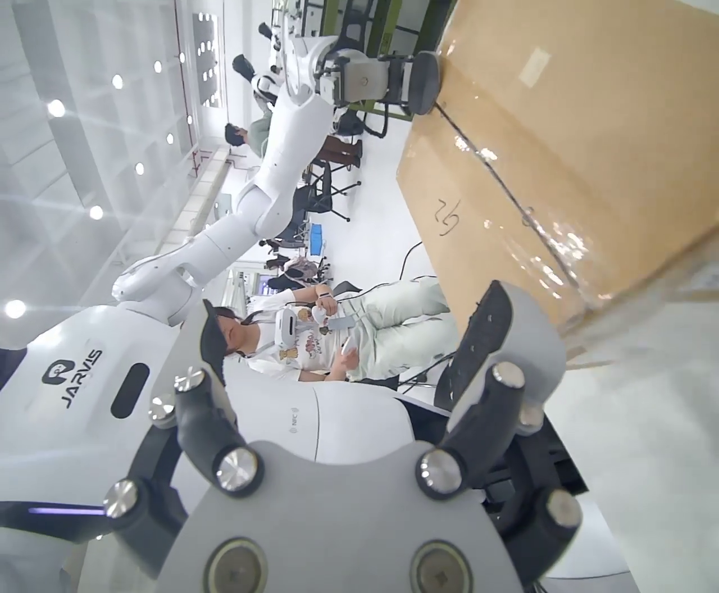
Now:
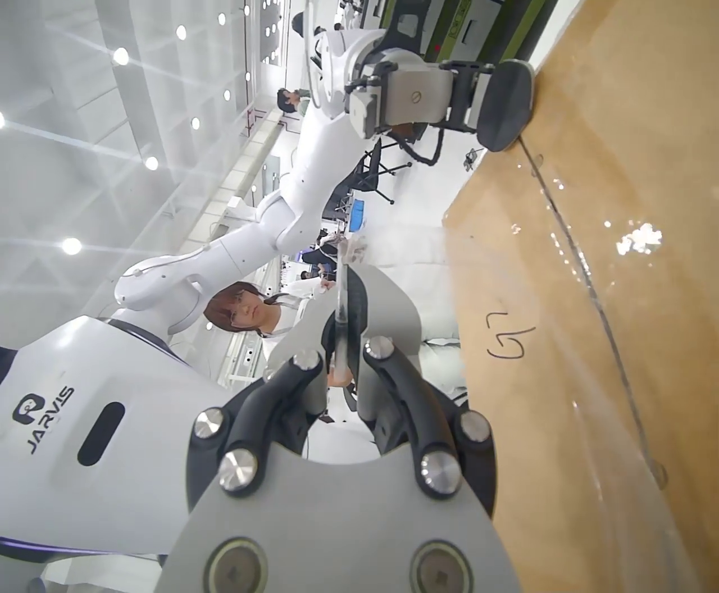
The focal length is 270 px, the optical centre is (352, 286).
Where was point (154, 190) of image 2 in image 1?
[100, 240]
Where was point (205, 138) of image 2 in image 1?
[151, 183]
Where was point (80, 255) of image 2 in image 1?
[25, 317]
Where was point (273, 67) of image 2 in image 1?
[214, 109]
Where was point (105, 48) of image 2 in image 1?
[39, 100]
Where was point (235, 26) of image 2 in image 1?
[172, 73]
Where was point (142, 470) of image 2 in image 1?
hidden
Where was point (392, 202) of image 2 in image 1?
[348, 219]
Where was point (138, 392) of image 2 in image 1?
[159, 356]
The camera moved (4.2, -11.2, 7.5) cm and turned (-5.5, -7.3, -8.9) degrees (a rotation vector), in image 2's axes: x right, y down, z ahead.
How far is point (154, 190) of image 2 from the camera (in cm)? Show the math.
In image 1: (100, 240)
Lens distortion: too large to triangulate
Depth by eye ≈ 431.4 cm
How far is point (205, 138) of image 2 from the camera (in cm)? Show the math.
In image 1: (151, 183)
Lens distortion: small
With the camera's turn undone = (151, 183) rotated by (5.5, 7.3, 8.9) degrees = (211, 135)
Shift in x = 211 − 205 = 6 px, too small to triangulate
Depth by eye ≈ 508.6 cm
